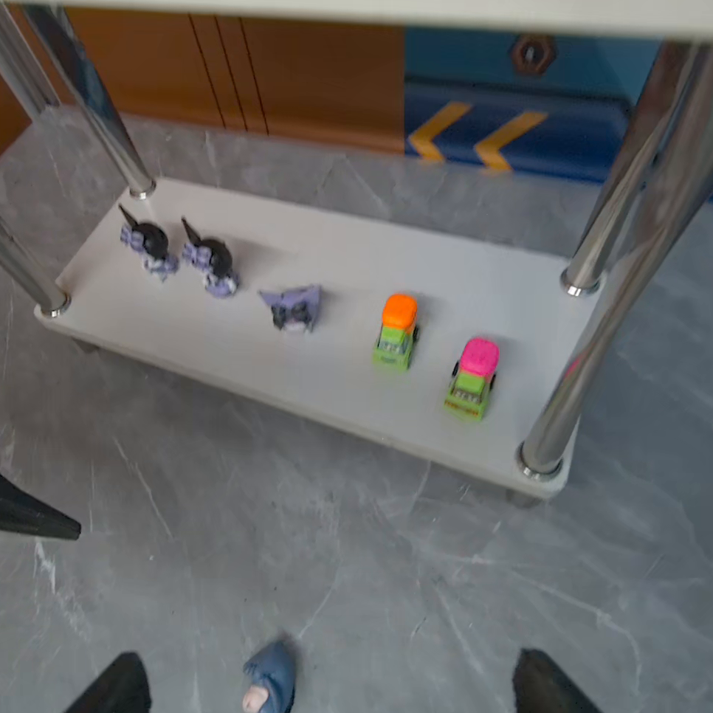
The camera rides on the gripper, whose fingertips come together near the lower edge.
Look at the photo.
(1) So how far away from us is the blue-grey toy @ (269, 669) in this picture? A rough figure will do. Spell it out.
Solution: fourteen inches
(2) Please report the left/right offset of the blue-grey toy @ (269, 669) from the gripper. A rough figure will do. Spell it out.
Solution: left by two inches
